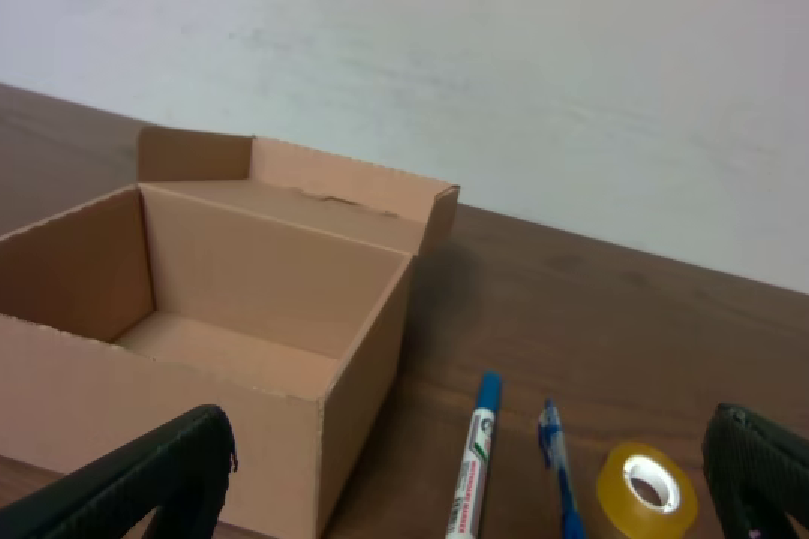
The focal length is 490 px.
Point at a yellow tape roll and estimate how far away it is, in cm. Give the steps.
Pixel: (626, 508)
Edge pixels: (597, 491), (694, 491)
Apparent size = 694 − 597 = 97 px
Actual size ≈ 5.7 cm
Distance from the camera = focal length × actual size ÷ apparent size = 490 × 5.7 ÷ 97 = 28.8 cm
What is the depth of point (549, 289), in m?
0.491
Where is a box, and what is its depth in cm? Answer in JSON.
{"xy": [207, 289], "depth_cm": 33.8}
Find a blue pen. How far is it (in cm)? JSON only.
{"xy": [550, 427], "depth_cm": 32.2}
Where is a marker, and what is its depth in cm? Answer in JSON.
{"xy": [471, 485], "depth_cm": 26.7}
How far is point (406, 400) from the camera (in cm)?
32.9
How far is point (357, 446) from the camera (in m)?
0.273
